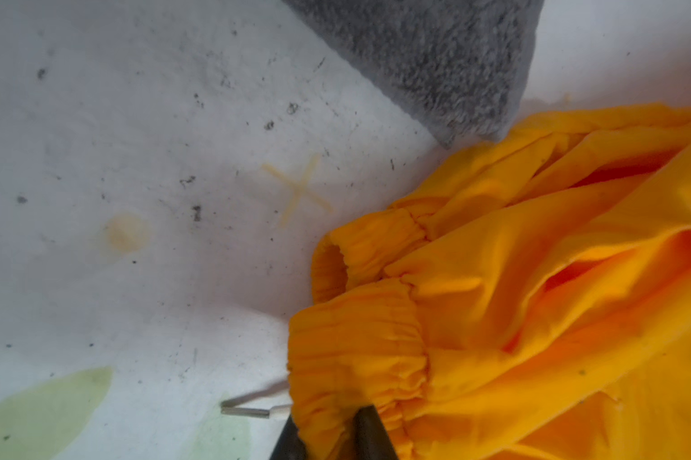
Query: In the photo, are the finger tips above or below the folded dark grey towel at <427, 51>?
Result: Below
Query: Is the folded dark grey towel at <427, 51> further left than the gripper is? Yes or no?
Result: No
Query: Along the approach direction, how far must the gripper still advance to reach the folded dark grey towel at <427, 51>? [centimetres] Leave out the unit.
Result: 5.4
